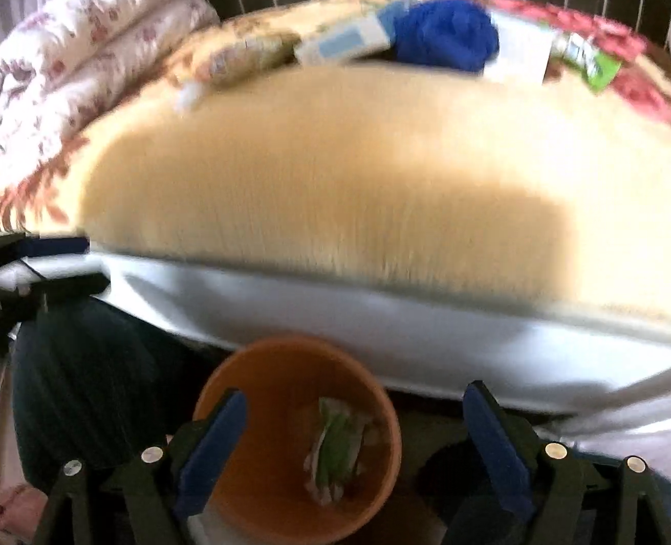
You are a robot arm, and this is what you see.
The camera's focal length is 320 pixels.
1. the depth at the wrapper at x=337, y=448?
42.4 cm
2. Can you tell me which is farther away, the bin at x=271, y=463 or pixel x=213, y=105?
the bin at x=271, y=463
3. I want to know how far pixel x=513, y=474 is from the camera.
6.0 cm
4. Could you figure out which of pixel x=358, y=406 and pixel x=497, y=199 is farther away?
pixel x=358, y=406
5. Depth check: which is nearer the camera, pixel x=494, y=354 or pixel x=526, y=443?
pixel x=526, y=443
